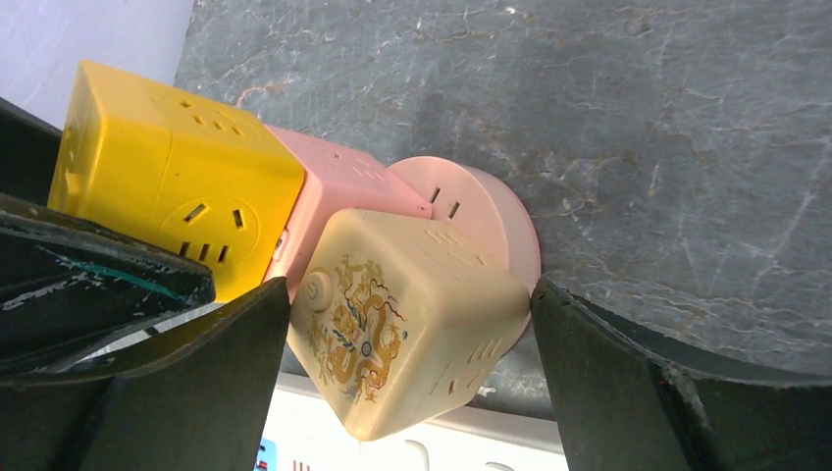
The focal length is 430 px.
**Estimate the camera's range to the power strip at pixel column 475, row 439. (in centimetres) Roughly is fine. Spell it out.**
sixteen centimetres

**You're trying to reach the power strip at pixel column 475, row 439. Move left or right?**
right

